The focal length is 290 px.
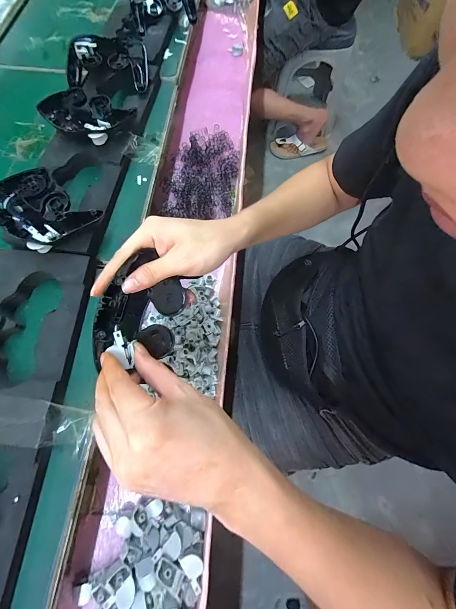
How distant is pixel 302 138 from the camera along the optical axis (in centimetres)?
132.5

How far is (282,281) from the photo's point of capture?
21.49 inches

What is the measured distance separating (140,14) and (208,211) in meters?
0.448

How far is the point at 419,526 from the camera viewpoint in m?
0.982

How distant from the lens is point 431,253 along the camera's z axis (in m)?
0.241

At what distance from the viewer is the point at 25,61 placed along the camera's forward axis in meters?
0.510

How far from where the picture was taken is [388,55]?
151.0 centimetres

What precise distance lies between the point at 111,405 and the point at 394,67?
7.426ft

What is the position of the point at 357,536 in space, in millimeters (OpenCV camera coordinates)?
(107, 188, 282)

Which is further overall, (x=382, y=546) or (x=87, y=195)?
(x=87, y=195)

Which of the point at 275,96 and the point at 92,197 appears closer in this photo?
the point at 92,197

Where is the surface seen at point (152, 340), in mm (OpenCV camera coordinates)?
(-77, 31, 295)

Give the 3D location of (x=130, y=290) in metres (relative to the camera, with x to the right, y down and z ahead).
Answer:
(-0.096, -0.018, 0.276)

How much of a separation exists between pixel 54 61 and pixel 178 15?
28.8 centimetres

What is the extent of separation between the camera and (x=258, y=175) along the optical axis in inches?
55.55

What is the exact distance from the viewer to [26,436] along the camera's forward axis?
322 mm

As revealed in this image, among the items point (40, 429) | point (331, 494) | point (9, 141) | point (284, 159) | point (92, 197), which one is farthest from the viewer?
point (284, 159)

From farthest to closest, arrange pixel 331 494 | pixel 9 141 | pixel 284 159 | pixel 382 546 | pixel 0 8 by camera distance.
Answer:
pixel 284 159
pixel 331 494
pixel 0 8
pixel 9 141
pixel 382 546

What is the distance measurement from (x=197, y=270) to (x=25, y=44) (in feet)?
2.289

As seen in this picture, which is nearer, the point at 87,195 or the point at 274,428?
the point at 87,195

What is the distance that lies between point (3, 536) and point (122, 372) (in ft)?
0.749

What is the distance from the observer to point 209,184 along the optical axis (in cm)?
54.6

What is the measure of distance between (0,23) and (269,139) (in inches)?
43.18
